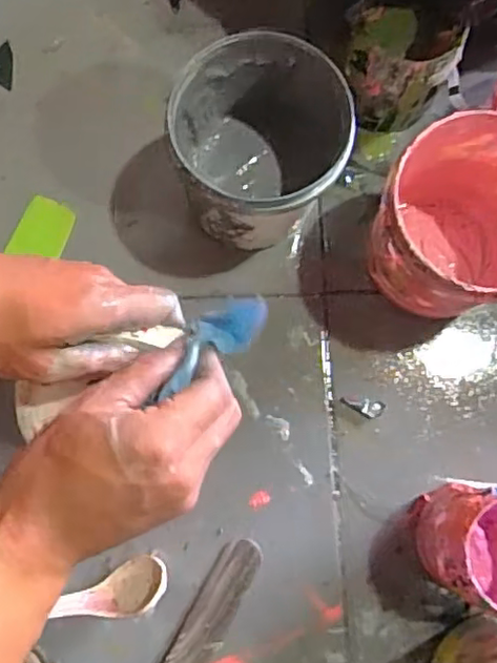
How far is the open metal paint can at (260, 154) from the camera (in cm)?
50.4
